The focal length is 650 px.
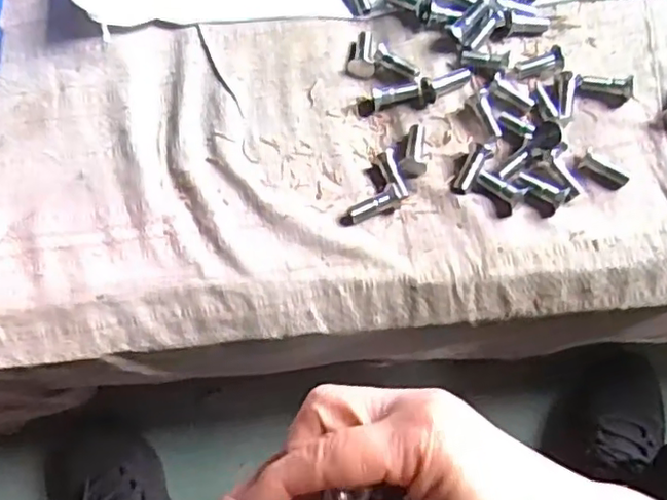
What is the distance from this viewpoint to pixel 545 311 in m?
0.454

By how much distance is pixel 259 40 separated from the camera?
50.5 centimetres

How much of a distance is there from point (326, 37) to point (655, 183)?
266mm

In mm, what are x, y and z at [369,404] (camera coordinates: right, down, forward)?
(14, 60, 252)

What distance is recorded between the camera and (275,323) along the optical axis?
43.2 centimetres

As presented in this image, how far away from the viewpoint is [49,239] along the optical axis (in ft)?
1.451

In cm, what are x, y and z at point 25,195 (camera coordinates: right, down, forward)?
(-21.7, -3.8, 45.4)

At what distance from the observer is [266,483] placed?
0.240 m

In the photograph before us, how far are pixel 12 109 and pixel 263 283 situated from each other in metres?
0.240

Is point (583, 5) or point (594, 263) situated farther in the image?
point (583, 5)

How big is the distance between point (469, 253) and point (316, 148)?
0.434 ft

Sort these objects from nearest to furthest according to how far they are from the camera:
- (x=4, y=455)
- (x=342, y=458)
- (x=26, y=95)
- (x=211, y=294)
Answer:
(x=342, y=458) < (x=211, y=294) < (x=26, y=95) < (x=4, y=455)

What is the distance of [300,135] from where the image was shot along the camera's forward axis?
47.1cm

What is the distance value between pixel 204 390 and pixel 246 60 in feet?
1.213

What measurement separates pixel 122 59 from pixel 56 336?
0.212m

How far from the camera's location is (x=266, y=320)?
0.431 metres

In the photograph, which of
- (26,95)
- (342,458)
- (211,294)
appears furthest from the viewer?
(26,95)

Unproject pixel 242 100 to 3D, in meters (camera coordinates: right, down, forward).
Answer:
(-0.068, -0.112, 0.484)

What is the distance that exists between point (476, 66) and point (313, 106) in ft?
0.412

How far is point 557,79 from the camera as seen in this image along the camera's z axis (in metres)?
0.482

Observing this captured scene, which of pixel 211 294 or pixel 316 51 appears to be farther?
pixel 316 51

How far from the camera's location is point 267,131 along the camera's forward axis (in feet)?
1.551

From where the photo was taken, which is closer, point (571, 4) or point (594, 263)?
point (594, 263)
